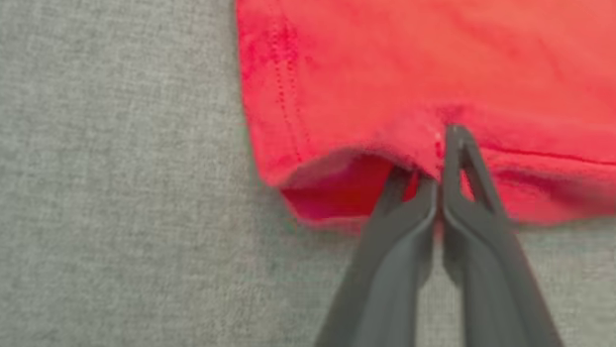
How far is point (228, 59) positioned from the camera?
0.547 feet

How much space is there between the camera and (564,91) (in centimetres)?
19.2

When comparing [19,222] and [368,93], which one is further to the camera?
[368,93]

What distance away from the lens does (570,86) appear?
19.3 centimetres

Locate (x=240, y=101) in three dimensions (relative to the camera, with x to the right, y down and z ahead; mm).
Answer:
(-21, -23, 164)

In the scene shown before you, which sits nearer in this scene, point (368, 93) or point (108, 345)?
point (108, 345)

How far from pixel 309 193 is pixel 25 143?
7.7 centimetres

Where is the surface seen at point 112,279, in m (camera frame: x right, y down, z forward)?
(-0.050, 0.027, 0.146)

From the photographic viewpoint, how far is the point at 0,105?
5.93 inches

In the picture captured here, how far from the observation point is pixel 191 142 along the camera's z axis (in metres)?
0.158

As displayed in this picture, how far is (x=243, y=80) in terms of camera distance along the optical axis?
16.5cm

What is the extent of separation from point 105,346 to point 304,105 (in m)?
0.085

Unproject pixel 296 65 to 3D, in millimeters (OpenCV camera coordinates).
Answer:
(-4, -37, 169)

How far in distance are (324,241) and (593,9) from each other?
0.179 metres

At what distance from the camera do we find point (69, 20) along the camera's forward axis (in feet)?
0.526

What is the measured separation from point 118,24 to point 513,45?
14.9 centimetres

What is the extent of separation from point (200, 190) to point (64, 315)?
0.146 feet

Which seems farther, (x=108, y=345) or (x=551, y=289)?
(x=551, y=289)

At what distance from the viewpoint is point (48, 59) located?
0.156 metres

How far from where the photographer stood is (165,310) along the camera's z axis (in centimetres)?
14.7
